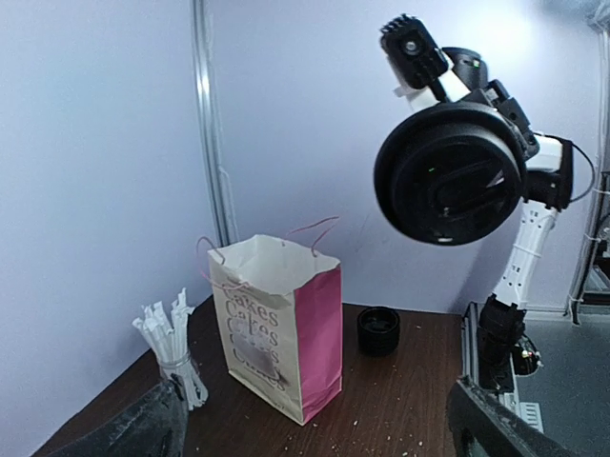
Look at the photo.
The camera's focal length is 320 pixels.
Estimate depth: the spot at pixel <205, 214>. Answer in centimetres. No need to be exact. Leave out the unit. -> 90
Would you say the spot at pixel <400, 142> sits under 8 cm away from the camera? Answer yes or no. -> No
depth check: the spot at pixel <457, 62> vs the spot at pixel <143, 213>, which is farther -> spot at pixel <143, 213>
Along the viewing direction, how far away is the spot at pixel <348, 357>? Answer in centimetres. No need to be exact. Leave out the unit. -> 64
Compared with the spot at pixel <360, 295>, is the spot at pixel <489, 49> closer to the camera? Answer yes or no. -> Yes
